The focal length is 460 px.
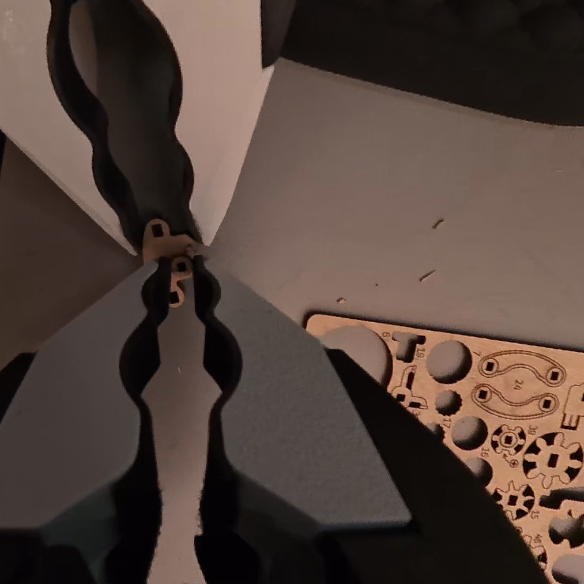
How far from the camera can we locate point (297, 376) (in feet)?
0.30

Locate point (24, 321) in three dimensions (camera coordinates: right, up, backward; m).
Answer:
(-0.096, -0.010, -0.147)

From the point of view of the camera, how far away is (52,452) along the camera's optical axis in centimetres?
6.7

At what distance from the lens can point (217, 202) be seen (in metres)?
0.13

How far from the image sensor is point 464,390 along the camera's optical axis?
0.18m

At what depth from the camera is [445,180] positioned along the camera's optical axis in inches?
6.90

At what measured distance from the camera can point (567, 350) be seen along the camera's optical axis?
0.19 m

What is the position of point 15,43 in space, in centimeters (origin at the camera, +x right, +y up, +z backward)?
(-5.9, 5.2, -8.8)

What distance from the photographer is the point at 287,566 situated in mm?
59

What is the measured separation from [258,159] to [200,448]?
10.6 centimetres

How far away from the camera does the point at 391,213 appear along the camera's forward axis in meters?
0.17

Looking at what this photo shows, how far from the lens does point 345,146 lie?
0.544ft

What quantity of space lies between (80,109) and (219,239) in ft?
0.22

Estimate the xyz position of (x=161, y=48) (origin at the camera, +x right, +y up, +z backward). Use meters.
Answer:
(-0.044, 0.080, -0.148)
